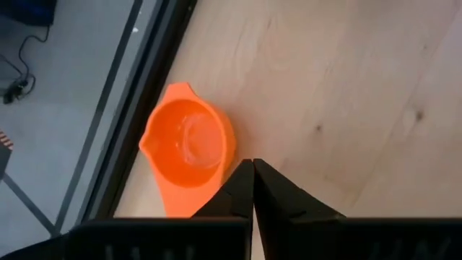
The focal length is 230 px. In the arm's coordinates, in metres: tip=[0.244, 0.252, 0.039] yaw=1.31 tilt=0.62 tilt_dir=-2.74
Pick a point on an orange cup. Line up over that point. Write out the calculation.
Orange cup: pixel (189, 147)
Spot straight below the gripper: (275, 170)
Gap right in the image ≈ -0.063 m
Gap up in the image ≈ 0.016 m
Image right, in the arm's axes = (cos(yaw), sin(yaw)) = (cos(1.31), sin(1.31)) = (0.258, 0.966)
Image up, in the arm's axes = (-sin(yaw), cos(yaw)) = (-0.966, 0.258)
Move = gap right · image right + gap up · image up = -0.063 · (0.258, 0.966) + 0.016 · (-0.966, 0.258) = (-0.032, -0.057) m
Goal = tip + move = (0.244, 0.252) + (-0.032, -0.057) = (0.212, 0.195) m
Distance to move = √((-0.032)² + (-0.057)²) = 0.065 m
Lined up before moving (within 0.02 m)? 0.065 ≥ 0.02, so no
